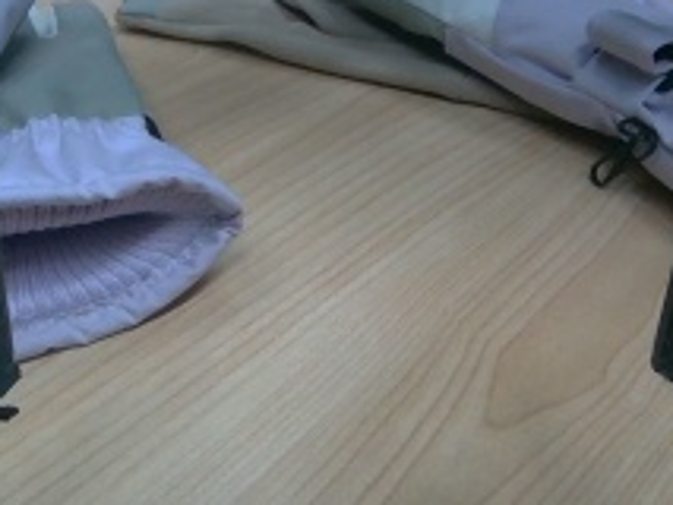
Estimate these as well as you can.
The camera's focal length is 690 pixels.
more remote of the spot at (330, 329) and the spot at (150, 45) = The spot at (150, 45).
camera depth of the spot at (150, 497) = 0.14 m.
range to the spot at (665, 440) = 0.16 m.
the spot at (203, 162) compared to the spot at (172, 80), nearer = The spot at (203, 162).
